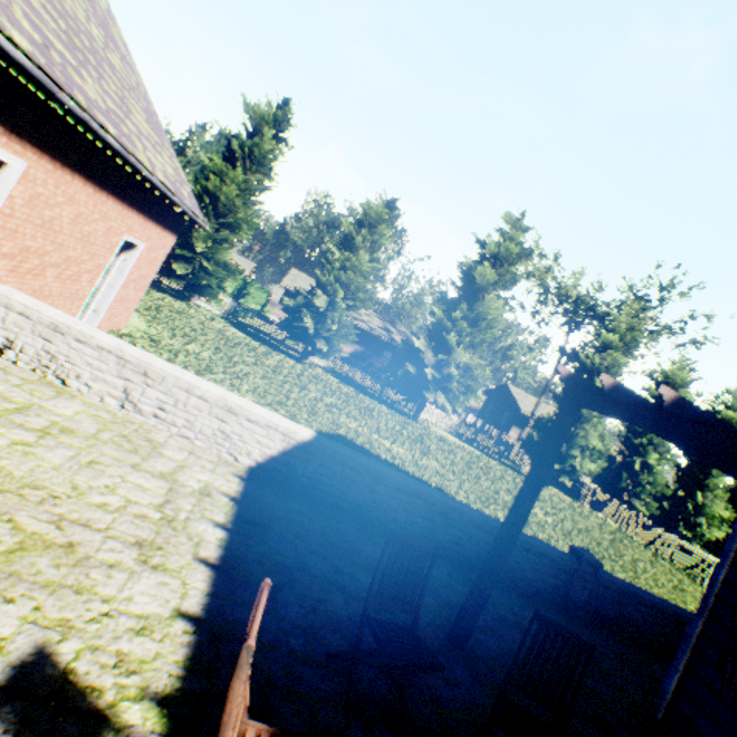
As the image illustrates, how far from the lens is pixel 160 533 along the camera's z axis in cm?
486

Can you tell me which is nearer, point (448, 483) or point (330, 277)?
point (448, 483)

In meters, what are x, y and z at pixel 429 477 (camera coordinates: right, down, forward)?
(1.74, 2.93, 13.75)

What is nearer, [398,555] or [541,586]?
[398,555]

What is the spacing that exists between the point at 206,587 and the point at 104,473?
183 cm

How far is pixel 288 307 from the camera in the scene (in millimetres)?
27399

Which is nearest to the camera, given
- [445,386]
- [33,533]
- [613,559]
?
[33,533]

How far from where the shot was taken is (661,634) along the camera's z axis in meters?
8.97

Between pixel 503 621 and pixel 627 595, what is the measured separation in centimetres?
350

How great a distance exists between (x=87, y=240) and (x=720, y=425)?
923 centimetres

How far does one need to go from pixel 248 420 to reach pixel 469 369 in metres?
21.5

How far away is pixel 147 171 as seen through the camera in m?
8.57

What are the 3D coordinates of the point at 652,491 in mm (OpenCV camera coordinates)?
(18204, 7786, 30858)

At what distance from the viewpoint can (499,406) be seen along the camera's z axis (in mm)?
59485

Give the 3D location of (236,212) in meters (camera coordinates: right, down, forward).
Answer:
(-6.78, -8.18, 25.90)

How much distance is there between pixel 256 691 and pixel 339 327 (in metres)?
24.0

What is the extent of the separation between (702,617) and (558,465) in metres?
24.1

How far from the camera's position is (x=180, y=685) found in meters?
3.36

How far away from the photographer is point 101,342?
7.14m

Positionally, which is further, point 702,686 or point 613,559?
point 613,559

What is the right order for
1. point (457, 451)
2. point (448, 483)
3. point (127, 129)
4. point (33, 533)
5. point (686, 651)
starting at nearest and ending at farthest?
point (33, 533), point (686, 651), point (127, 129), point (448, 483), point (457, 451)

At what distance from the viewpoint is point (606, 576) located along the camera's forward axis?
28.5 feet

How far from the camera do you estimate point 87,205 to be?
310 inches
